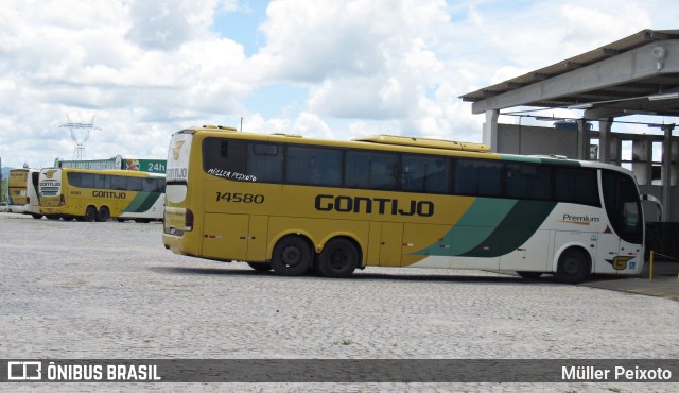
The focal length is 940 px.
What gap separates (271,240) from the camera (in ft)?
64.1

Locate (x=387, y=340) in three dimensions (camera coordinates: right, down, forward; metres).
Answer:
(0.54, 1.61, 10.49)

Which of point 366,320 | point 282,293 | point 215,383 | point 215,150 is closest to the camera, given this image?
point 215,383

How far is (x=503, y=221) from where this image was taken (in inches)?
834

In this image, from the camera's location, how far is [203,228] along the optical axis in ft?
62.5

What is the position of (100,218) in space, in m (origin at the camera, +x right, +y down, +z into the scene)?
(-13.27, 1.21, 51.88)

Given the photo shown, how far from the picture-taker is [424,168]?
67.8 feet

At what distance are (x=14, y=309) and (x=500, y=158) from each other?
12.5m

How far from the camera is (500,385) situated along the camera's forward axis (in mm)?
8164

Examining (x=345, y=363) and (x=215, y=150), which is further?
(x=215, y=150)

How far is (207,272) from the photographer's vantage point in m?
20.1

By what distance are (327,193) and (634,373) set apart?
1140cm

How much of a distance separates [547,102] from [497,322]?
22453mm

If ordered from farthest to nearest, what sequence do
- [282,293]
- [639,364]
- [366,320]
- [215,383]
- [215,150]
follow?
[215,150] → [282,293] → [366,320] → [639,364] → [215,383]

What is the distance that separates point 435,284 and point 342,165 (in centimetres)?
324

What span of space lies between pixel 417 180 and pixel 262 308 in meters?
8.32

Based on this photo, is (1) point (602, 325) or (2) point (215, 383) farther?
(1) point (602, 325)

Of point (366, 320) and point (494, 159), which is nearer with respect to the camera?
point (366, 320)

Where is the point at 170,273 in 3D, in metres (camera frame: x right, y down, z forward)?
(-3.41, 1.55, 18.84)

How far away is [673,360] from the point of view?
32.8ft

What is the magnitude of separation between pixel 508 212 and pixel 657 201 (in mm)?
4425

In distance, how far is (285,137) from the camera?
1980cm

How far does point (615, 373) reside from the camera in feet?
29.7
